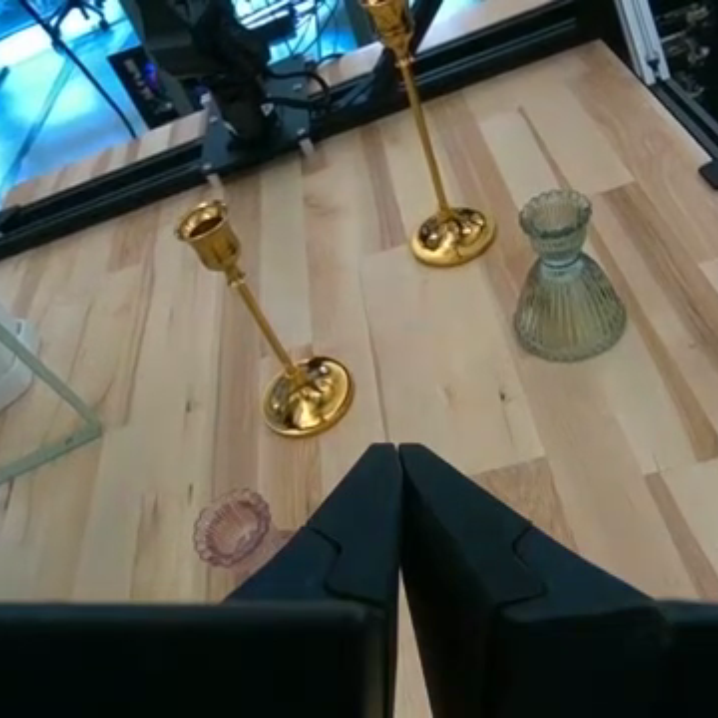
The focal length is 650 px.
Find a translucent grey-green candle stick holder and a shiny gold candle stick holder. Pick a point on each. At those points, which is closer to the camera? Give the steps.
Translucent grey-green candle stick holder: at (569, 316), depth ≈ 41.1 cm
Shiny gold candle stick holder: at (308, 397), depth ≈ 46.0 cm
Comparison: 41.1 < 46.0
Closer: translucent grey-green candle stick holder
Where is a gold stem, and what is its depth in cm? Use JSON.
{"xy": [405, 60], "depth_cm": 42.3}
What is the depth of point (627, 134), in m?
0.552
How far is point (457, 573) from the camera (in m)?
0.070
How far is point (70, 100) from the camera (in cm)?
368.5
